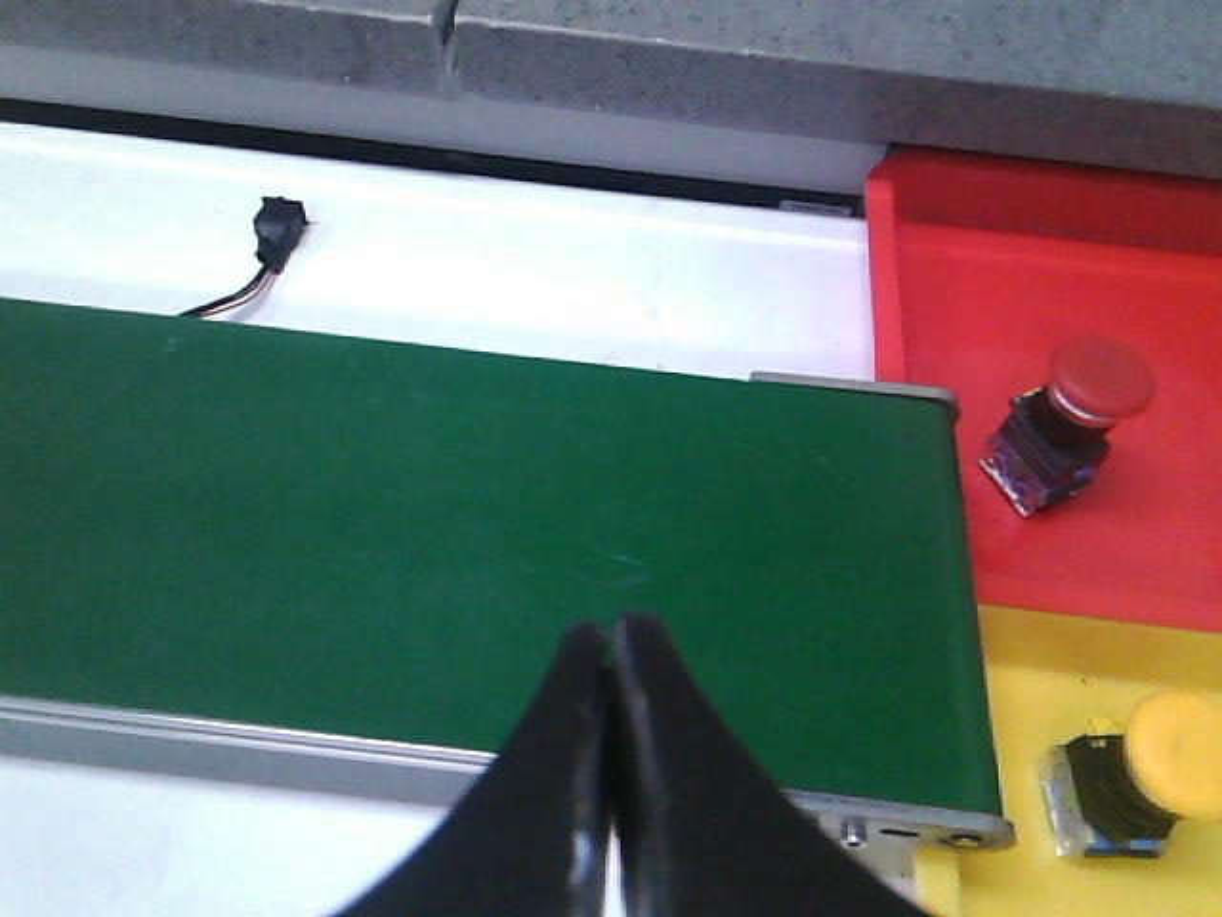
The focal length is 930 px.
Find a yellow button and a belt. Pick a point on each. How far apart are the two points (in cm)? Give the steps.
Yellow button: pixel (1142, 763), depth ≈ 27.2 cm
Belt: pixel (480, 518), depth ≈ 31.2 cm
Offset in the image plane ≈ 20.8 cm
Depth offset = 31.2 - 27.2 = 4.0 cm
Straight-line distance = √(offset in the image plane² + depth offset²) = √(20.8² + 4.0²) = 21.2 cm
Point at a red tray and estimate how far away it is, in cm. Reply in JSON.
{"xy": [1032, 268], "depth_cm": 47.8}
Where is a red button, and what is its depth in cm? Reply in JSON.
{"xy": [1068, 419], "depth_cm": 35.1}
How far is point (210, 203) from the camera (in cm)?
48.2
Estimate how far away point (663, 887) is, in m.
0.063
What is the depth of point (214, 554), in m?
0.302
